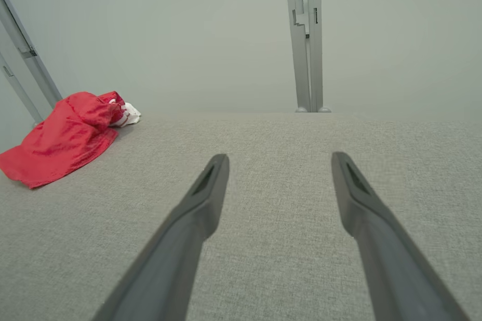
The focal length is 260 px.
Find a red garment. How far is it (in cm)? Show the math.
Position in the image: (66, 142)
Edge pixels: (18, 180), (117, 94)
Apparent size = sqrt((117 - 18)^2 + (180 - 94)^2) = 131 px
Physical size ≈ 21.2 cm
Depth = focal length * physical size / apparent size = 260 * 21.2 / 131 = 42.1 cm
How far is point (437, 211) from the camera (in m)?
0.230
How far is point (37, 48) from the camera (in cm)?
91.0
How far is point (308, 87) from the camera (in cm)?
72.7
